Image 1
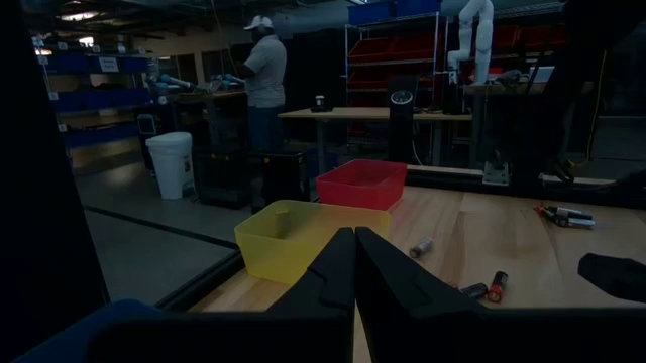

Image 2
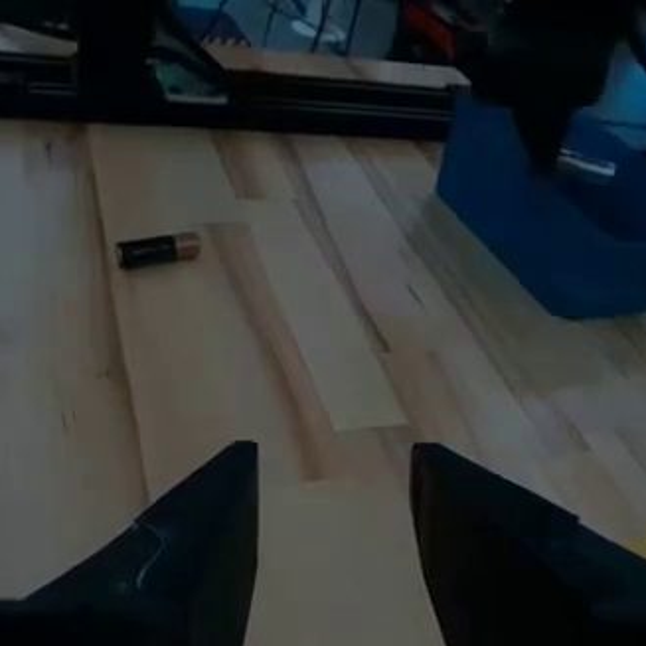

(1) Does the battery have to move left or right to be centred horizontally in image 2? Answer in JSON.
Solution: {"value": "right"}
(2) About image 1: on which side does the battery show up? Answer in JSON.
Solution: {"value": "right"}
